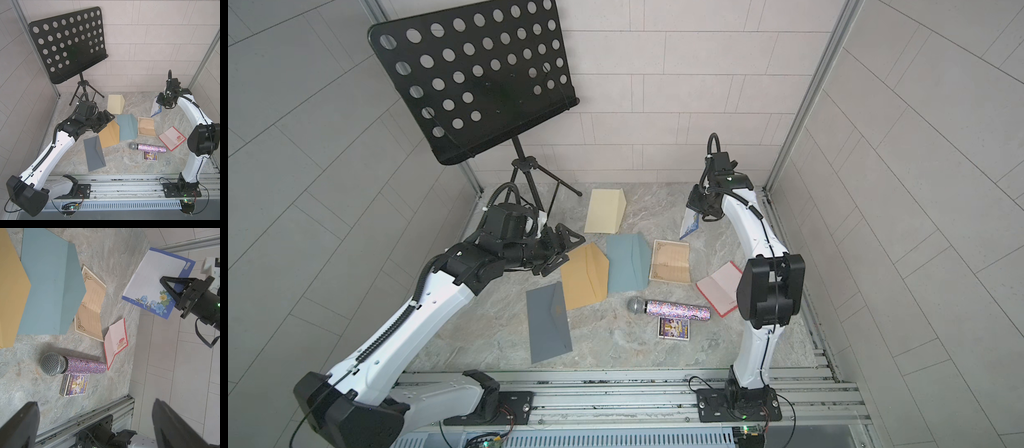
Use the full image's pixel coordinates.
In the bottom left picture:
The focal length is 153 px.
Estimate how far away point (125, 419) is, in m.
0.710
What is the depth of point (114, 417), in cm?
62.9
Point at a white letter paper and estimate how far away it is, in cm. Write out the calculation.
Pixel: (149, 279)
Opposite edges: (143, 309), (171, 253)
Size in pixels = √((171 - 143)² + (309 - 253)²) = 63 px
True size ≈ 15.2 cm
Distance = focal length · true size / size in pixels = 153 · 15.2 / 63 = 36.9 cm
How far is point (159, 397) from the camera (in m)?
0.716
